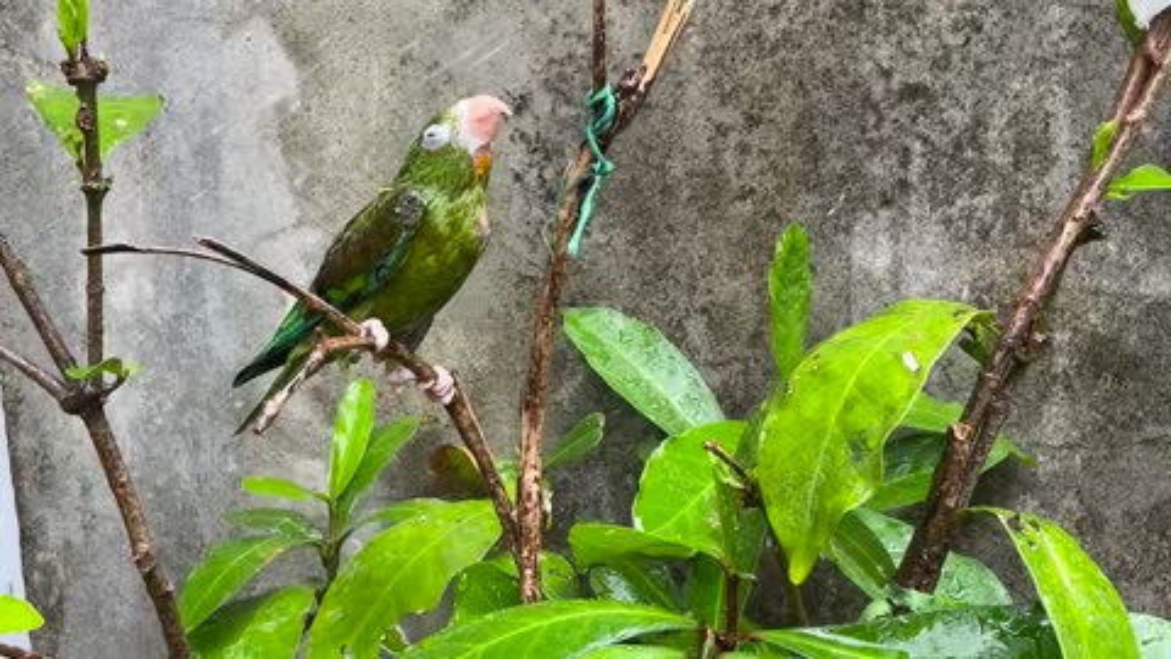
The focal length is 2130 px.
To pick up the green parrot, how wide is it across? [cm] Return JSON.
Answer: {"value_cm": 5.5}
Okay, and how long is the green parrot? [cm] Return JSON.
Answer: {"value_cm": 18.7}
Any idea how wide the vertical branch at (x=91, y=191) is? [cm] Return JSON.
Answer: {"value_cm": 1.0}
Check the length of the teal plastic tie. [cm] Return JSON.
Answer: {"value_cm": 7.1}
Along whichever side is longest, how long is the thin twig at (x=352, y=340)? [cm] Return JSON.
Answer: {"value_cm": 20.8}
